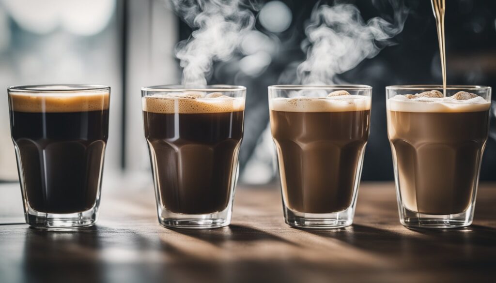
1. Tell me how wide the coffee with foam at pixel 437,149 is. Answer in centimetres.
7.0 centimetres.
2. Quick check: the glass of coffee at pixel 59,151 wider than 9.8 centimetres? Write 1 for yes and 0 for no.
0
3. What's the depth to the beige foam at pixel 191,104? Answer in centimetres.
66.6 centimetres.
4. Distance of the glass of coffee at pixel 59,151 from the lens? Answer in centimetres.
66.7 centimetres.
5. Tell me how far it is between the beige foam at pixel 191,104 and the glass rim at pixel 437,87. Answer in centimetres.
19.6 centimetres.
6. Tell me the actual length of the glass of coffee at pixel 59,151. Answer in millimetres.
111 millimetres.
